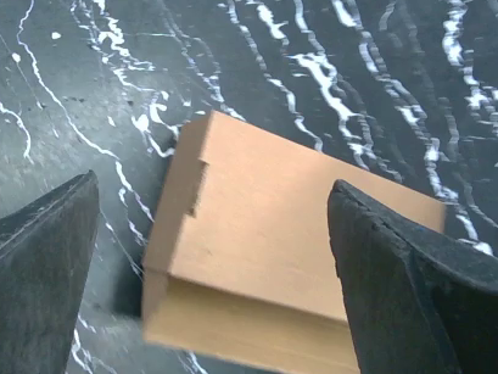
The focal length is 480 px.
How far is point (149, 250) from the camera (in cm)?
27.9
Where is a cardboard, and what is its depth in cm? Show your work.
Position in the image: (242, 286)
Opposite edges: (242, 362), (322, 153)
Size in the image = sqrt((322 - 242)^2 + (362 - 153)^2) = 224 px
Physical size: about 12.8 cm
Distance = focal length * physical size / size in the image = 480 * 12.8 / 224 = 27.4 cm
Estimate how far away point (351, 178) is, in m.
0.298
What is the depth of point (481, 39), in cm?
45.7
